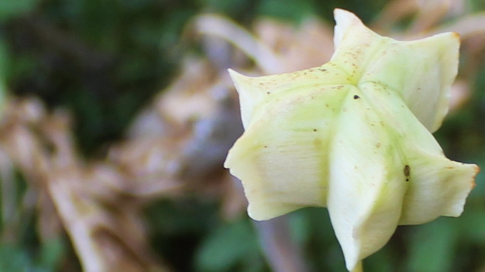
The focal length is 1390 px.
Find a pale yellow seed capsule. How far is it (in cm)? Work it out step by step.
Position in the image: (353, 138)
Edge pixels: (231, 172), (446, 109)
Span in pixels = √((446 − 231)² + (172 − 109)²) = 224 px
Physical span ≈ 2.6 cm
Distance = focal length × physical span / span in pixels = 1390 × 2.6 / 224 = 16.1 cm
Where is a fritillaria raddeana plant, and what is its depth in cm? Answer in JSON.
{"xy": [365, 202], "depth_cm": 15.9}
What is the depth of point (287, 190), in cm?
16.7
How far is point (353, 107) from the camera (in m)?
0.164
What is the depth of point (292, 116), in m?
0.163
